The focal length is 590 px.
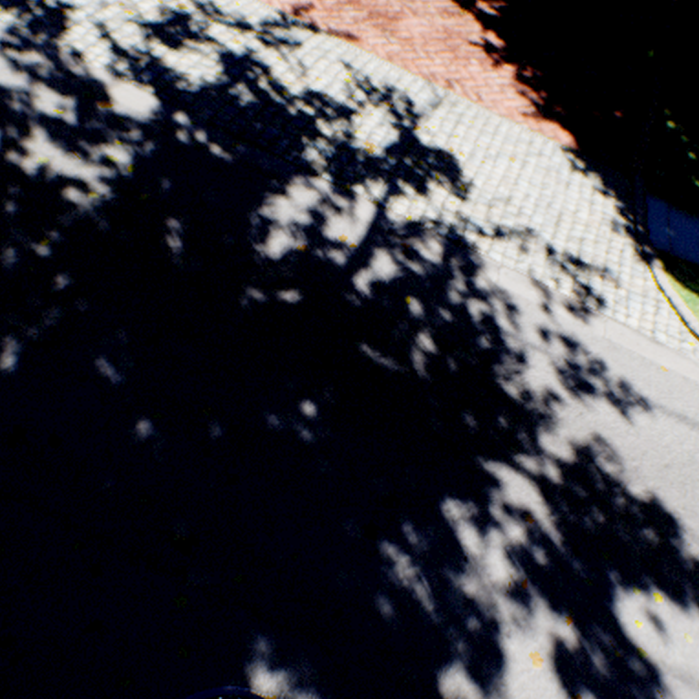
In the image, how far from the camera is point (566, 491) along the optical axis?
5.06 m

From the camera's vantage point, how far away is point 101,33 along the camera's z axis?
25.3 ft

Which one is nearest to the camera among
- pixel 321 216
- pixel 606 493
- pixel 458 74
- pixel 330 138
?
pixel 606 493

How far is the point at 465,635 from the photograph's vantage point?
4031mm

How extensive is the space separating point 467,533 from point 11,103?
6302 millimetres

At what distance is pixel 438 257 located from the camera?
666 cm

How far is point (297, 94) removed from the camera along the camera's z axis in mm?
7945

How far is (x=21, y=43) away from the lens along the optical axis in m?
7.23

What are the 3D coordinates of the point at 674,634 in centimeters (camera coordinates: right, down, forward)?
(262, 230, 442)

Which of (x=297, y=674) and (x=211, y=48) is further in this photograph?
(x=211, y=48)

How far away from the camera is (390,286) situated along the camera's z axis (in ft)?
20.2

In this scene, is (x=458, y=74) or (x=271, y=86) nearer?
(x=271, y=86)

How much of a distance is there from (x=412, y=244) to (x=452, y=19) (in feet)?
18.8

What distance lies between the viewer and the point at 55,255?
17.7ft

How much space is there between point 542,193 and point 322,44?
12.8ft

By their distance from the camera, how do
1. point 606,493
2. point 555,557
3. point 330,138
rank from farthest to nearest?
point 330,138, point 606,493, point 555,557

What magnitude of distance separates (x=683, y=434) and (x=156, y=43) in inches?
304

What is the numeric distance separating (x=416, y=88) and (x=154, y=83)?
3.71 m

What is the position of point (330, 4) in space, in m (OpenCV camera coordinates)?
(-0.28, -5.31, 9.85)

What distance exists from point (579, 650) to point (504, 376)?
2576 mm

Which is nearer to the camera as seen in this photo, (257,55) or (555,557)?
(555,557)

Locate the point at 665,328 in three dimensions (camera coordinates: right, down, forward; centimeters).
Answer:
(373, -22, 688)

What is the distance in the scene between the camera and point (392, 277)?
20.6ft
